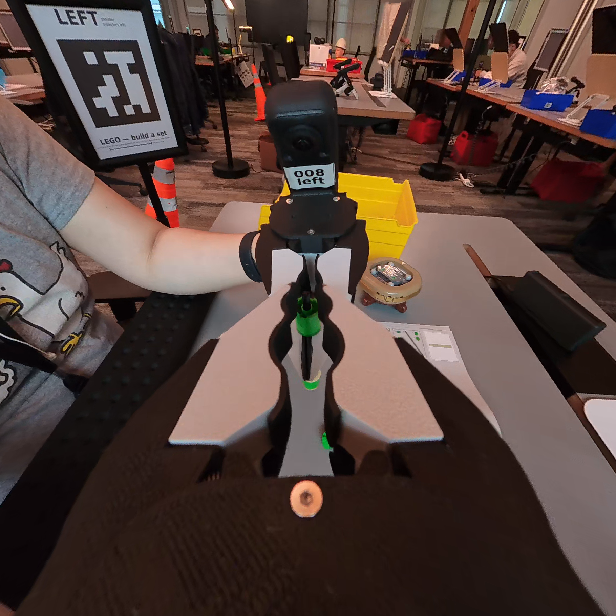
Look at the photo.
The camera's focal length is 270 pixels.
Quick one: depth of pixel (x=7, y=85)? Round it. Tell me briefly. Maybe 195 cm.
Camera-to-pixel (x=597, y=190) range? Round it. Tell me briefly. Looks like 259 cm.
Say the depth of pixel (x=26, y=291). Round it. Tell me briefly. It's about 32 cm away.
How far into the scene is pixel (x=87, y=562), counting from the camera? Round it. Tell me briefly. The depth is 5 cm.
